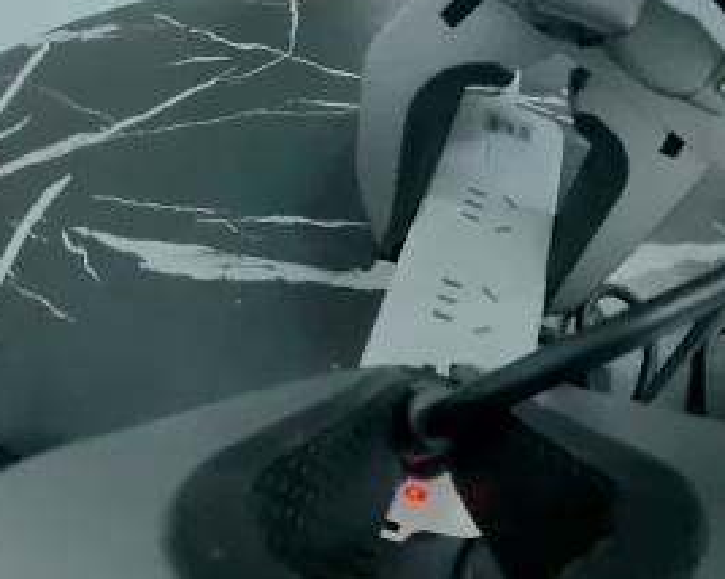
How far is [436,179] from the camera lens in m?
0.150

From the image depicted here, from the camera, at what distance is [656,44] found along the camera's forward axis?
6.7 centimetres

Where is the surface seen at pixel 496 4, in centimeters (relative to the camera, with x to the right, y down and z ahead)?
(3.3, -7.0, 8.1)

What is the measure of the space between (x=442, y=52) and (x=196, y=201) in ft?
0.435

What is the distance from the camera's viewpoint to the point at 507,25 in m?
0.085

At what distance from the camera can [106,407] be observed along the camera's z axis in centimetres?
15.2

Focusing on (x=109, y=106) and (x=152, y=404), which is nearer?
(x=152, y=404)

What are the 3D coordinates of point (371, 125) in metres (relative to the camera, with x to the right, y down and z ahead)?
(0.002, -0.051, 0.122)

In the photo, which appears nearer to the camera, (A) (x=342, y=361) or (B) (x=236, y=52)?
(A) (x=342, y=361)

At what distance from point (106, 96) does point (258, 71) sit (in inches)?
3.56

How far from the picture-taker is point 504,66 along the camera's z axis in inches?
3.71

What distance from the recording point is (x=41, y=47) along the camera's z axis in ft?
0.696

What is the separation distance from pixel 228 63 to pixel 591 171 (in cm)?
20.5

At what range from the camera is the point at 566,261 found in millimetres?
138

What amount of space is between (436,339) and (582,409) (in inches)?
2.69

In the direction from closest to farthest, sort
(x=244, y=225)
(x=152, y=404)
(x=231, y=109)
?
1. (x=152, y=404)
2. (x=244, y=225)
3. (x=231, y=109)

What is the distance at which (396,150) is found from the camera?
126 millimetres

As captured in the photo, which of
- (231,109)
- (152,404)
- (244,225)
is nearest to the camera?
(152,404)

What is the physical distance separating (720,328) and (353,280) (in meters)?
0.183

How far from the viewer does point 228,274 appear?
0.171 m

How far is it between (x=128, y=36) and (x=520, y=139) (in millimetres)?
252

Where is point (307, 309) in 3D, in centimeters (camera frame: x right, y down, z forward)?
(-2.2, 0.8, 16.8)
